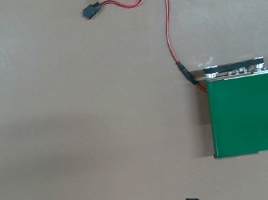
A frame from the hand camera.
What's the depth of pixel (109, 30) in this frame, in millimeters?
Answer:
About 550 millimeters.
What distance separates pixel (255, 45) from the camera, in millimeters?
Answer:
About 556 millimeters.
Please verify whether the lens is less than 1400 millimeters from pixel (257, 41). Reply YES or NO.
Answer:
YES.
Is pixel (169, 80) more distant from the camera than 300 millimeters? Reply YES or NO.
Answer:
YES.
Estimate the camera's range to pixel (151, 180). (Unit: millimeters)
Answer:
About 599 millimeters.
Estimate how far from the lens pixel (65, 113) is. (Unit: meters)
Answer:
About 0.575 meters.
